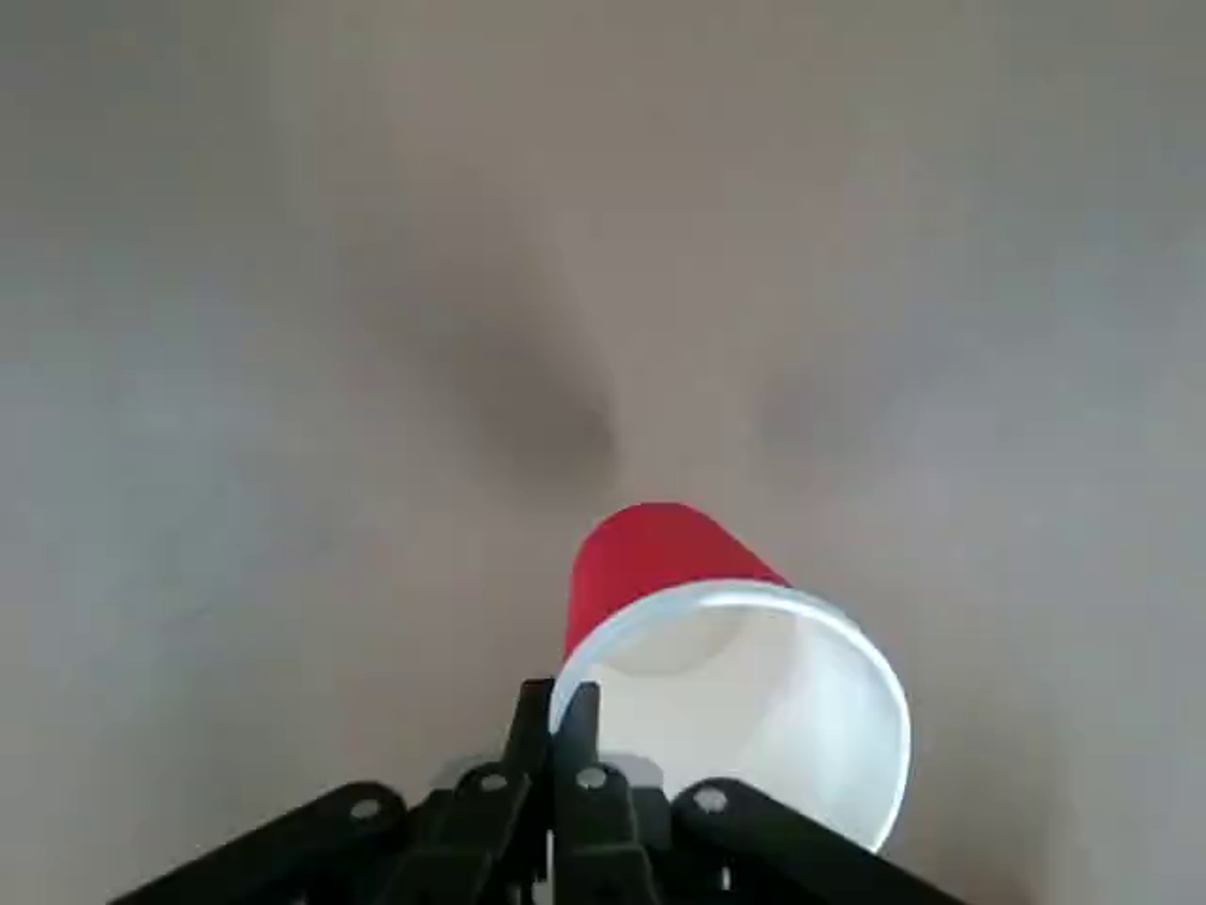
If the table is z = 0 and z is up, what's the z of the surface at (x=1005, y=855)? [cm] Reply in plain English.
The surface at (x=1005, y=855) is 0.0cm above the table.
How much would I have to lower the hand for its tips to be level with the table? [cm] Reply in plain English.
The fingertips are 15.6cm off the table.
